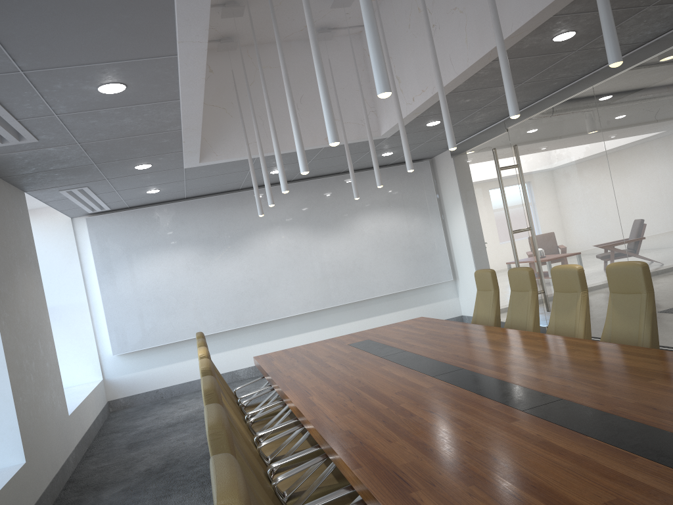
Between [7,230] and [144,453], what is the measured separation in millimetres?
3097

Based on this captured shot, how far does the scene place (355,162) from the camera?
10.5 meters

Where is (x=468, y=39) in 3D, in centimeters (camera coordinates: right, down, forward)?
(128, -207, 567)

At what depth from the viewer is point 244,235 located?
10.8 metres

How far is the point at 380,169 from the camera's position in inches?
455

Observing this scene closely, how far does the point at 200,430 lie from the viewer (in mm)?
7768

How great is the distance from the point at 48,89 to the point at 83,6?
1273mm

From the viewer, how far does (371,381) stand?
15.1ft

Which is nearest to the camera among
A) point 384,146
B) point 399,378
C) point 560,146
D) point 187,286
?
point 399,378

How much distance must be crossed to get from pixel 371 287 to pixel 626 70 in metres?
6.06

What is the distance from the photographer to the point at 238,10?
665 cm

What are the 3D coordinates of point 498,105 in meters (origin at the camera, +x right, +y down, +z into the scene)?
(2.22, -2.01, 7.99)

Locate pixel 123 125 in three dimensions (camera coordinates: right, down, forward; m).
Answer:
(-1.98, -1.18, 5.41)

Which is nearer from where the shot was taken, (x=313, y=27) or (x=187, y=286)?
(x=313, y=27)

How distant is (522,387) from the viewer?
11.9 ft

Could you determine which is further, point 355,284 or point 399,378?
point 355,284

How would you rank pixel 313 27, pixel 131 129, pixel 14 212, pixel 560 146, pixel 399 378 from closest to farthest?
pixel 313 27
pixel 399 378
pixel 131 129
pixel 14 212
pixel 560 146

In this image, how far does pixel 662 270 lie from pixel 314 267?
239 inches

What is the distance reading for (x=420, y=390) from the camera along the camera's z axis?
4047 millimetres

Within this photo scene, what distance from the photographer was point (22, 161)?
19.5 ft

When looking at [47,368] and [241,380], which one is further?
[241,380]

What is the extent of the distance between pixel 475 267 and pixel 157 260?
5870 mm

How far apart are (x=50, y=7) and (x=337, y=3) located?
4.53 meters
